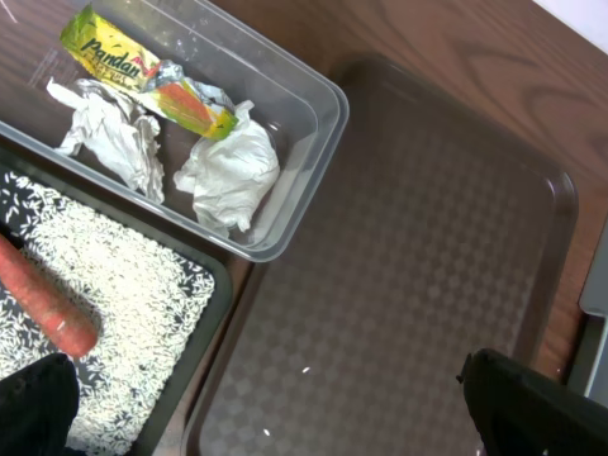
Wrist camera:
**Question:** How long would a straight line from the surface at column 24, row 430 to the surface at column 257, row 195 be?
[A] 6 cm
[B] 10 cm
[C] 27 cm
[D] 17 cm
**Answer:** C

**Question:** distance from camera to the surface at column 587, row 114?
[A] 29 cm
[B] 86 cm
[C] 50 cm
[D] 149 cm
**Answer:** C

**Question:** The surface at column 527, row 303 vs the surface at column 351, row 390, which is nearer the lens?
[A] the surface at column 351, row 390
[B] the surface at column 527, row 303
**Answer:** A

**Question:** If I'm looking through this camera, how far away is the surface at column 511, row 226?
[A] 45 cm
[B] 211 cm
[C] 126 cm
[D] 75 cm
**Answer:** A

